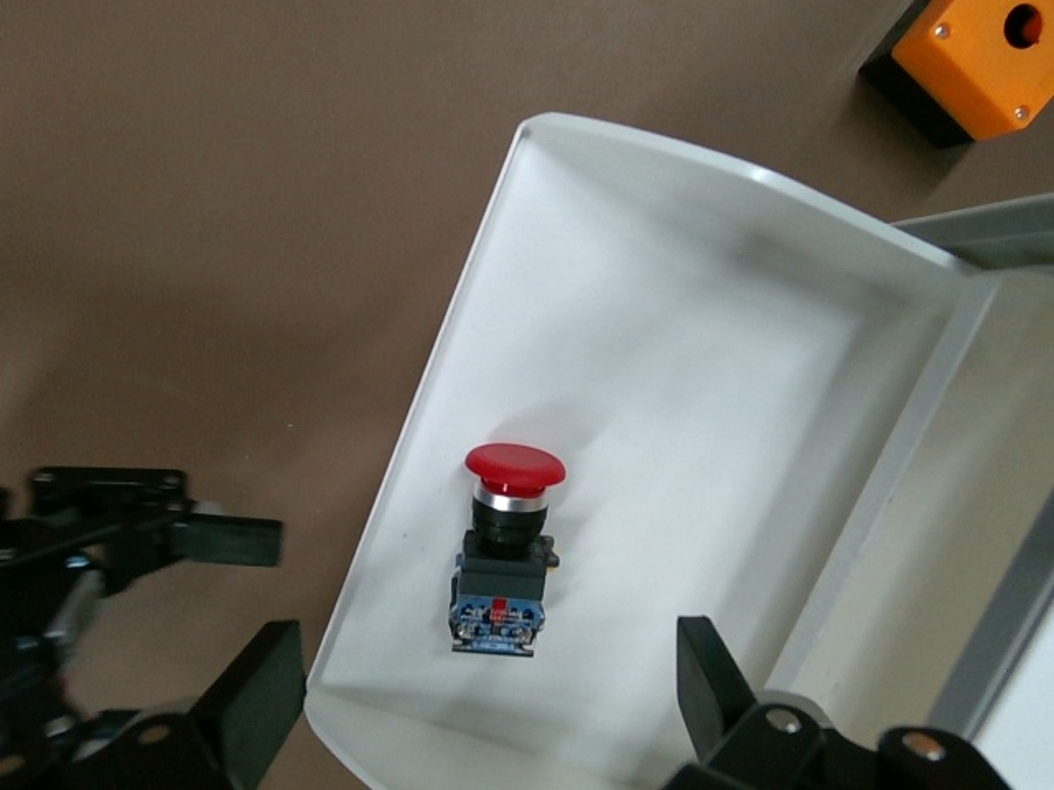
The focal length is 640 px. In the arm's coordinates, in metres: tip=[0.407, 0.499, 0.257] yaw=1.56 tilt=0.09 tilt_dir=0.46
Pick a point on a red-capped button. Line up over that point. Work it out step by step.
Red-capped button: pixel (514, 469)
Going straight down, the gripper lands at: (491, 516)
Error right in the picture ≈ 0.010 m
Error up in the picture ≈ 0.018 m
Picture right, in the arm's axes = (cos(yaw), sin(yaw)) = (cos(1.56), sin(1.56)) = (0.011, 1.000)
Picture up, in the arm's axes = (-sin(yaw), cos(yaw)) = (-1.000, 0.011)
Move = error right × picture right + error up × picture up = 0.010 × (0.011, 1.000) + 0.018 × (-1.000, 0.011) = (-0.018, 0.010) m
Target = tip + move = (0.407, 0.499) + (-0.018, 0.010) = (0.389, 0.509) m
Distance to move = √((-0.018)² + 0.010²) = 0.021 m
Lined up already (within 0.02 m)? 0.021 ≥ 0.02, so no
